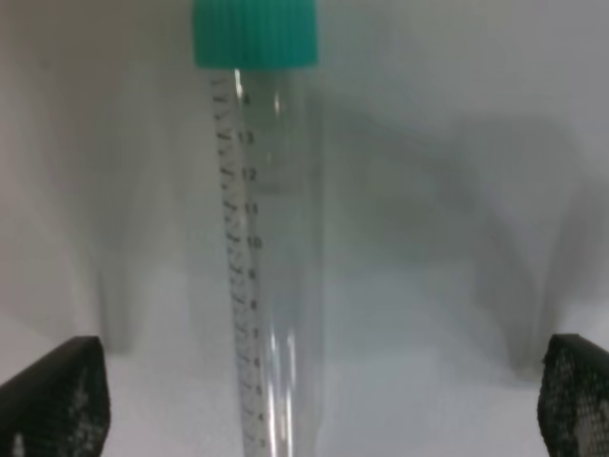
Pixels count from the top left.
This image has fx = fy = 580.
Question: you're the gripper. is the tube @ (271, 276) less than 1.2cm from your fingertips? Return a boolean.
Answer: false

